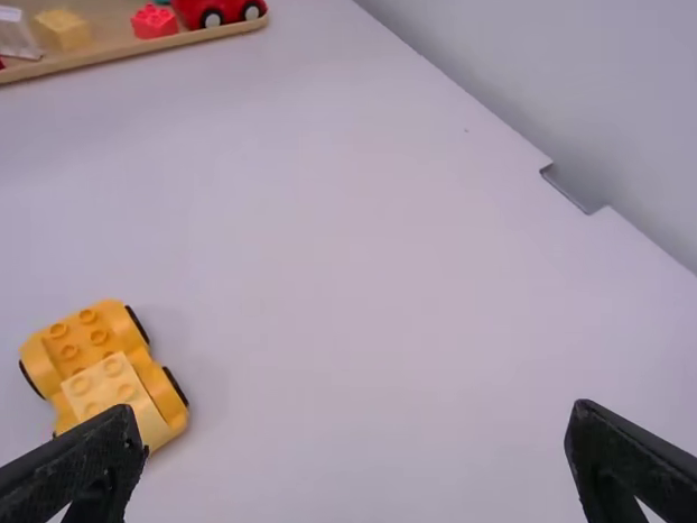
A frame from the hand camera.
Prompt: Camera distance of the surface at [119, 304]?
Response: 252 millimeters

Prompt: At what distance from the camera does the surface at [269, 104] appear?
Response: 422 millimeters

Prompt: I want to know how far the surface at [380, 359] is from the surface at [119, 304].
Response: 162 millimeters

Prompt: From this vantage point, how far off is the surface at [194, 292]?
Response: 296 millimeters

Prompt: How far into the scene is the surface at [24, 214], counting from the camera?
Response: 312 millimeters

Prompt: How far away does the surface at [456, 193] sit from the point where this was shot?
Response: 391 millimeters

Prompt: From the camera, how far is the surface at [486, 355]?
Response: 300 millimeters

